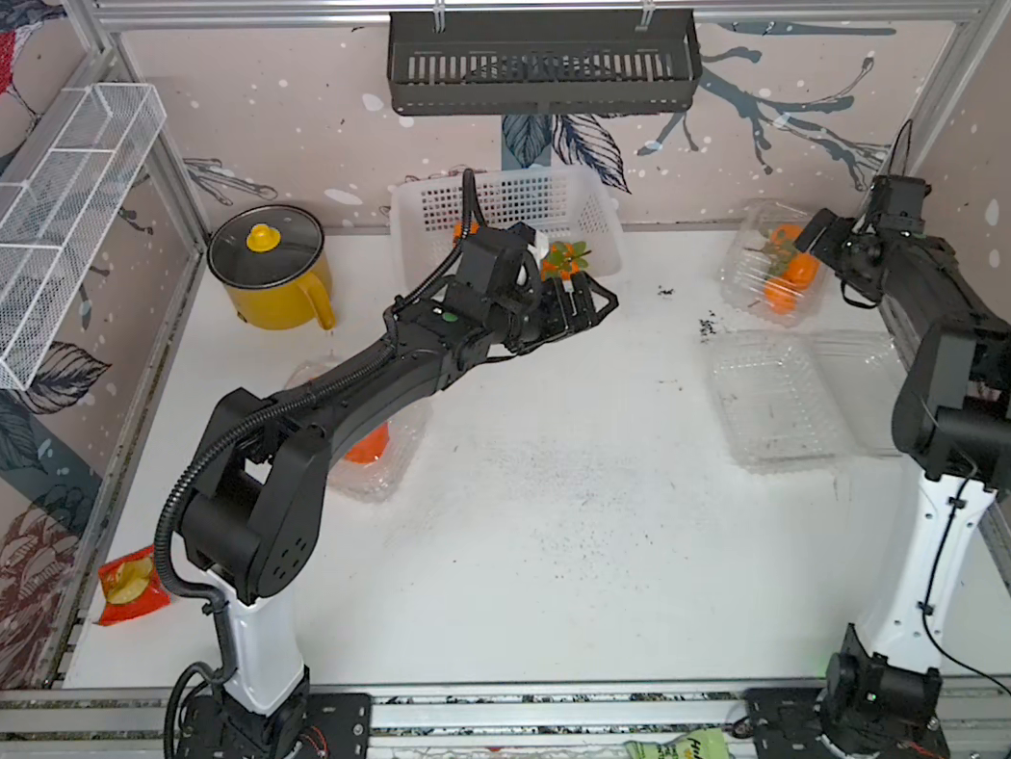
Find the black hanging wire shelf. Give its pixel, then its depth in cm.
(440, 62), 95.3 cm
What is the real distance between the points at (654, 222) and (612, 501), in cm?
54.6
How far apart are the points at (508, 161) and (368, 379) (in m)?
0.69
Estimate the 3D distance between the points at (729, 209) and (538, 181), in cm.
35.8
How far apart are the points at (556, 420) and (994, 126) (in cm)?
73.9
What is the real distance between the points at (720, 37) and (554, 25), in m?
0.25
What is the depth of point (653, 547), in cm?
87.8
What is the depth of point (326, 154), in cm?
115.0
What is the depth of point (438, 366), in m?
0.64
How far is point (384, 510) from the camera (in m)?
0.91
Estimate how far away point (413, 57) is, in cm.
96.0
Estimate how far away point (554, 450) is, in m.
0.96
